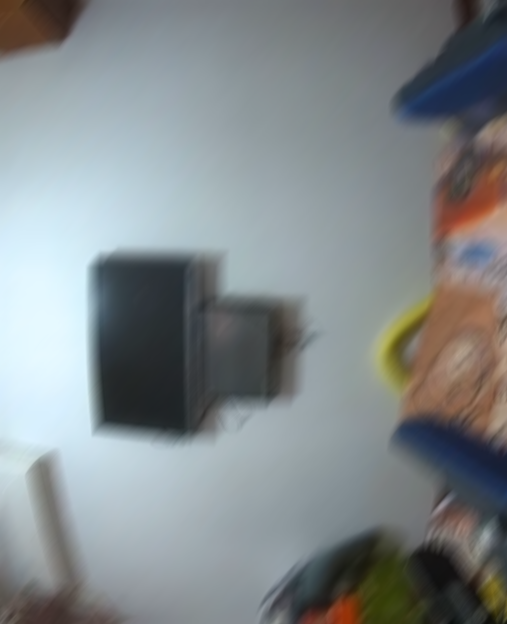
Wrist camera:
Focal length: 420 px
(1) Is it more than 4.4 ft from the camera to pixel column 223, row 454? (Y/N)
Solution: Y.
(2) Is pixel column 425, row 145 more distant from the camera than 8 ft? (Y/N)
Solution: N.
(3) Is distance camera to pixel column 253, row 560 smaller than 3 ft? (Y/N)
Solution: N.
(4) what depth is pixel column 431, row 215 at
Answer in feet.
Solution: 5.1 ft.
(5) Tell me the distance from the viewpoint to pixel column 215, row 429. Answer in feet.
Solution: 5.6 ft.
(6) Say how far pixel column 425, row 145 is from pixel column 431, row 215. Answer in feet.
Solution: 1.0 ft.
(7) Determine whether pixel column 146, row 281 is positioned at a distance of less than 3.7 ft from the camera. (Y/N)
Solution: N.
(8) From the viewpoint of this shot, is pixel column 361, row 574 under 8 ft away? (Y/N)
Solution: Y.
